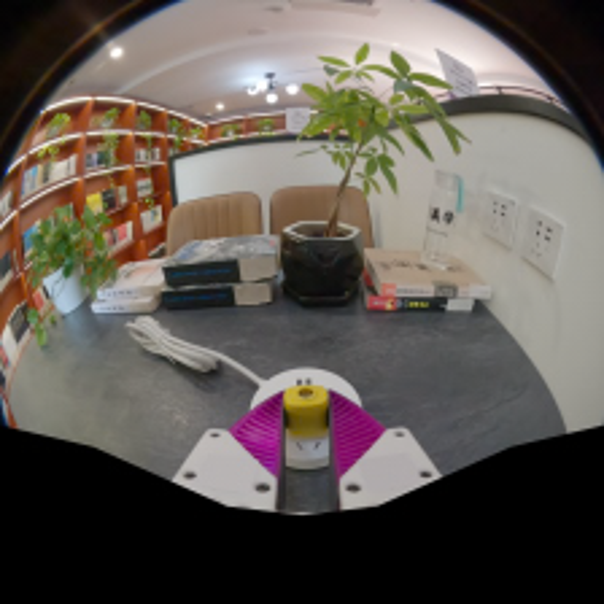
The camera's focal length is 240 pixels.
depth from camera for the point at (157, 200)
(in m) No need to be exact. Around 2.57 m.
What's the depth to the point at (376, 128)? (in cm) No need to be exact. Around 26 cm.
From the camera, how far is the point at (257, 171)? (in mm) Around 1224 mm.
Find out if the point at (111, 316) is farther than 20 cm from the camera Yes.
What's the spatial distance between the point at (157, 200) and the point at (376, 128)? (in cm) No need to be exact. Around 331 cm.
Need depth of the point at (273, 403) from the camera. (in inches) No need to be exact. Around 5 in.
